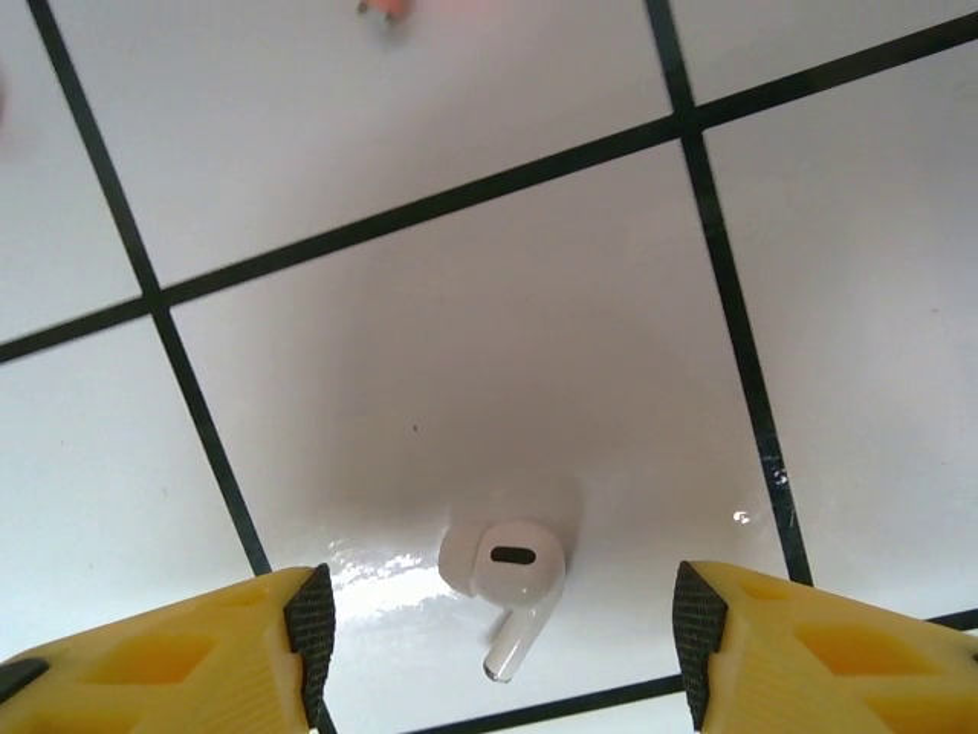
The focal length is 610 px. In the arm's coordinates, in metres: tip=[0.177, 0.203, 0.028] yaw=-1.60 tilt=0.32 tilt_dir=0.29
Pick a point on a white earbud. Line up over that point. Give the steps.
White earbud: pixel (506, 577)
Spot straight below the gripper: (510, 547)
Offset right in the image ≈ -0.001 m
Offset up in the image ≈ -0.005 m
Image right, in the arm's axes = (cos(yaw), sin(yaw)) = (cos(-1.60), sin(-1.60)) = (-0.029, -1.000)
Image up, in the arm's axes = (-sin(yaw), cos(yaw)) = (1.000, -0.029)
Move = offset right × image right + offset up × image up = -0.001 × (-0.029, -1.000) + (-0.005) × (1.000, -0.029) = (-0.005, 0.001) m
Goal = tip + move = (0.177, 0.203) + (-0.005, 0.001) = (0.172, 0.204) m
Distance to move = √((-0.005)² + 0.001²) = 0.005 m
Lined up already (within 0.02 m)? 0.005 < 0.02, so yes
